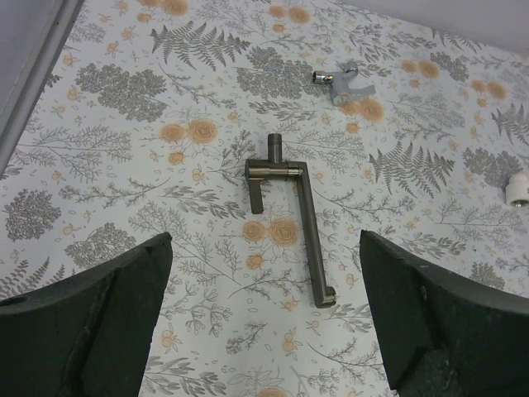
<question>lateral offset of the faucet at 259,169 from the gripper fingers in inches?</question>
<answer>0.4 inches left</answer>
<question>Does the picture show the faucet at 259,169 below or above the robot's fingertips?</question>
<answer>Above</answer>
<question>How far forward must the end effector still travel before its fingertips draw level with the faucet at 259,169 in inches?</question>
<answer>Approx. 8.7 inches</answer>
